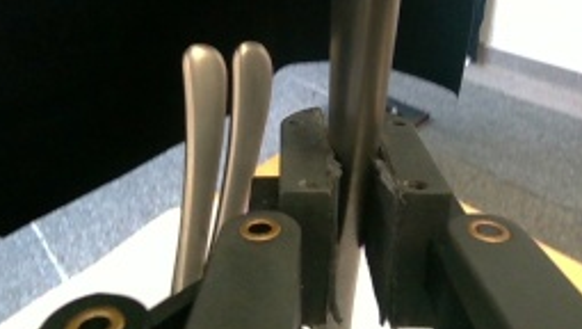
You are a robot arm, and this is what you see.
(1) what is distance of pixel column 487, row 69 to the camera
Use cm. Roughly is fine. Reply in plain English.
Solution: The depth of pixel column 487, row 69 is 177 cm.
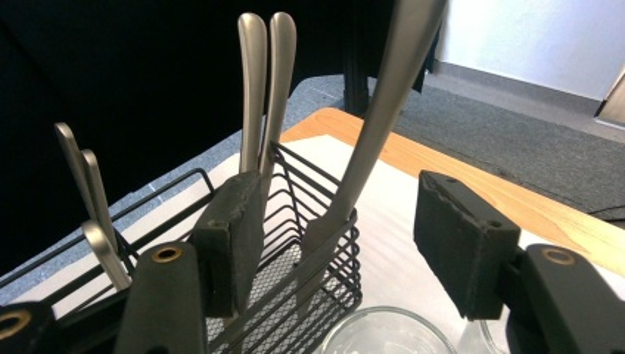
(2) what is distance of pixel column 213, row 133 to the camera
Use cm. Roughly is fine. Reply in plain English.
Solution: The depth of pixel column 213, row 133 is 120 cm.
